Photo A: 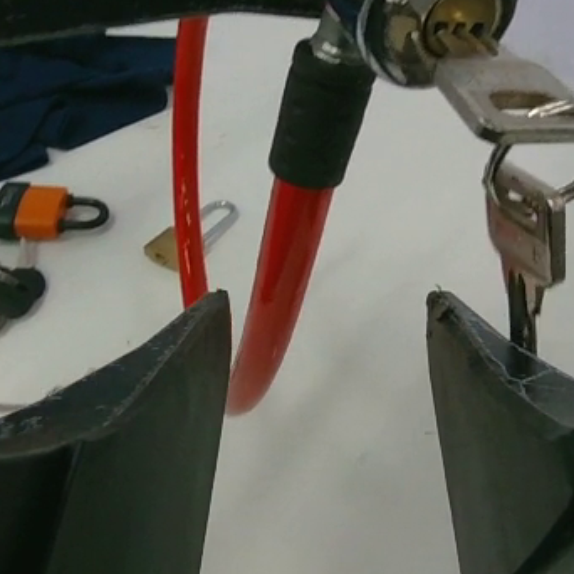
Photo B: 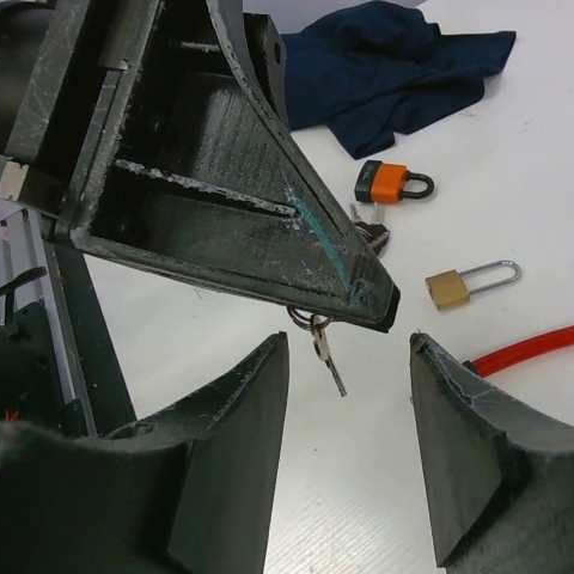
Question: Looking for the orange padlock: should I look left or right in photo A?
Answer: left

